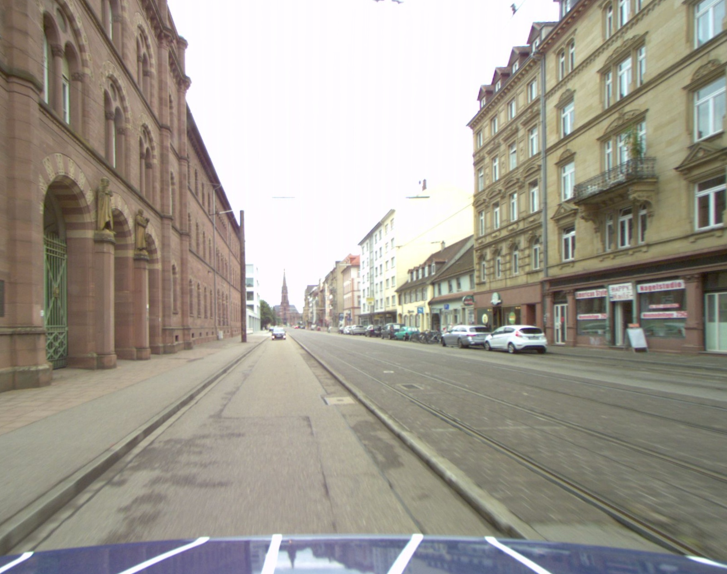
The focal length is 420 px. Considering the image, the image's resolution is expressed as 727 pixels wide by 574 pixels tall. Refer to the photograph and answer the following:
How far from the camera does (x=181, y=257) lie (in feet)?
80.8

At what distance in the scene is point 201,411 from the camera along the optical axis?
7.72m

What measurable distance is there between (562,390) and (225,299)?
44.6 m

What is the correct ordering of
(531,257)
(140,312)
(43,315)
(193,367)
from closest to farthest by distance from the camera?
1. (43,315)
2. (193,367)
3. (140,312)
4. (531,257)

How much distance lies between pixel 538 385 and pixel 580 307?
57.3 ft

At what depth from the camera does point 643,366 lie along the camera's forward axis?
16.1 meters

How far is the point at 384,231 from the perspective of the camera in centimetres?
6885

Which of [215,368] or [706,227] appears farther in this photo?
[706,227]

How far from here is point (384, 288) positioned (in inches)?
2727

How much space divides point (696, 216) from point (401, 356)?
41.8ft

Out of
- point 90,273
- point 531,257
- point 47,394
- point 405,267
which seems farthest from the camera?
point 405,267

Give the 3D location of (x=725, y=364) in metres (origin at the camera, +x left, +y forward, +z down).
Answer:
(-11.22, 15.91, 2.64)

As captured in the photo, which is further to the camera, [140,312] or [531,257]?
[531,257]

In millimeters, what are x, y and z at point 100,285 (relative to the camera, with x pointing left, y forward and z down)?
(8793, 12423, -120)

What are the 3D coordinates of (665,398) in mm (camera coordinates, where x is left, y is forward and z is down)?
(-5450, 8996, 2155)

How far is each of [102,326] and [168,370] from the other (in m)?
2.71

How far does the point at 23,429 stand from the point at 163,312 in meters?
15.9

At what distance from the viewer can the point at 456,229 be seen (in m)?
64.2

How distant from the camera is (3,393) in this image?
743 centimetres

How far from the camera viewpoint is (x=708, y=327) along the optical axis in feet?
63.5

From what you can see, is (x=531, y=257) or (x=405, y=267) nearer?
(x=531, y=257)

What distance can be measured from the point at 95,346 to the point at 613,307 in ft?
78.3

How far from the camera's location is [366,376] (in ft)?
39.8
